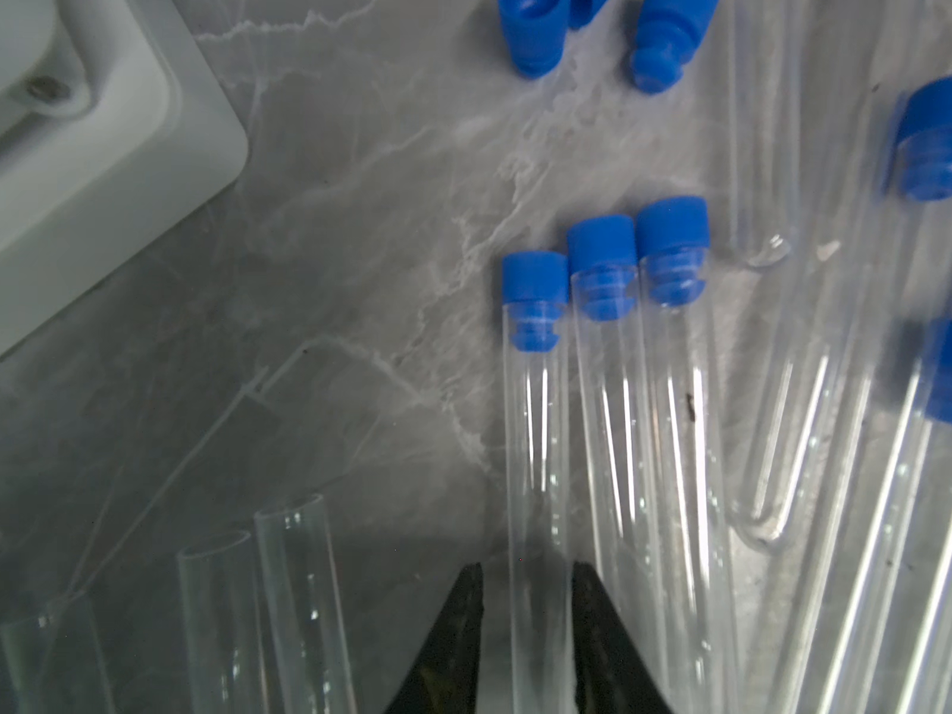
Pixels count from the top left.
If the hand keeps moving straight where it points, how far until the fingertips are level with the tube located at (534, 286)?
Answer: 1.0 in.
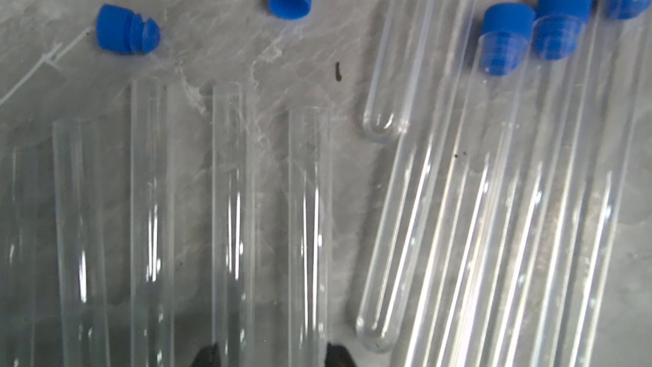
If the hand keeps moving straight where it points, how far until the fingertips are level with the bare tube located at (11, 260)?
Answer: 2.2 in.
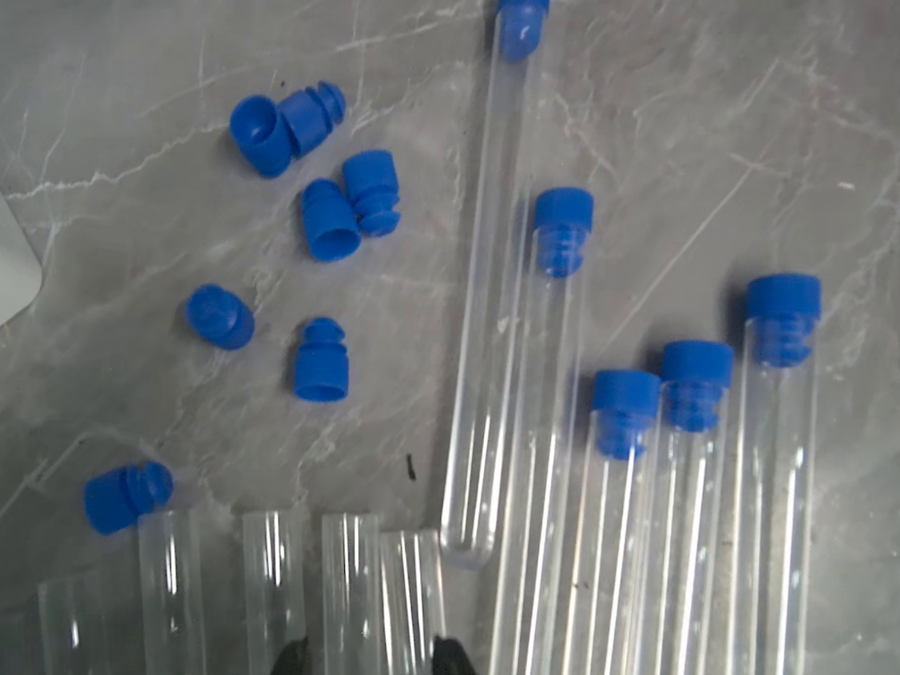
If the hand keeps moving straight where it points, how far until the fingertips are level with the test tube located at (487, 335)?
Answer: 3.1 in.
